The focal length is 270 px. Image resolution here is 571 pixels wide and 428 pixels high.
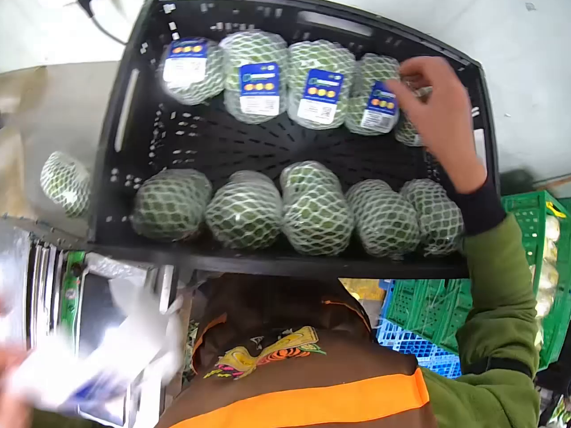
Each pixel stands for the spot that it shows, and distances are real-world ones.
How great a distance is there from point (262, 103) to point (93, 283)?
48.7 cm

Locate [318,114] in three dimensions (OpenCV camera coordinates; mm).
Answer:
(58, -170, 443)

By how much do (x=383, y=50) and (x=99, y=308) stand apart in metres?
0.751

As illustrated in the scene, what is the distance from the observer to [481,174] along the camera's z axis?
24.6 centimetres

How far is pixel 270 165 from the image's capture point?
52.2 cm

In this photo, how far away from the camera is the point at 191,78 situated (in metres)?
0.362

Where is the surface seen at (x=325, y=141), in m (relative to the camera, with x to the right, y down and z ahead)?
(0.083, -0.148, 0.545)

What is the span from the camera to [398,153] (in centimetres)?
56.4

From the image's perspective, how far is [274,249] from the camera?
40.7 centimetres

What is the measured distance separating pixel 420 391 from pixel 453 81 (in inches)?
12.09

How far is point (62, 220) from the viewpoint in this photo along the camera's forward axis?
519mm

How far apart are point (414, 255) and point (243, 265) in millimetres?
298

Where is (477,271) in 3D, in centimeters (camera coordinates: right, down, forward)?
(24.2, 6.8, 27.4)

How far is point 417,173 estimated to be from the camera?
573mm

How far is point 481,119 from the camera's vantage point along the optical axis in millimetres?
381

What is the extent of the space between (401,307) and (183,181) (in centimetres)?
121.2

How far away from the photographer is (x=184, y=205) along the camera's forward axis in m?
0.342
